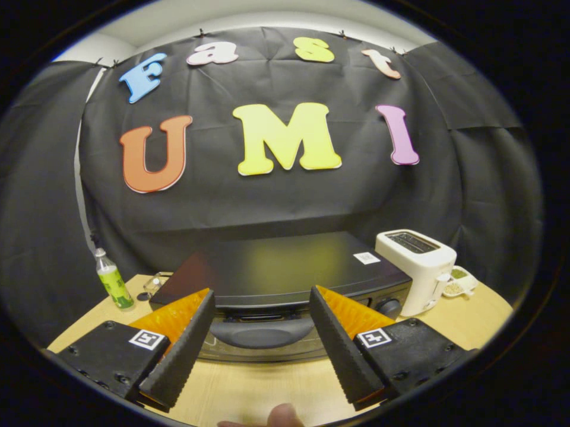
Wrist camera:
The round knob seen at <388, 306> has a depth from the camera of 17.9 centimeters.
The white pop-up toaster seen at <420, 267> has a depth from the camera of 26.4 centimeters.
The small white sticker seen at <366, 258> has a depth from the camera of 26.4 centimeters.
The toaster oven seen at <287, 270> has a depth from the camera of 25.1 centimeters.
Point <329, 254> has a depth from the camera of 29.4 centimeters.
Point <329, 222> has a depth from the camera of 60.6 centimeters.
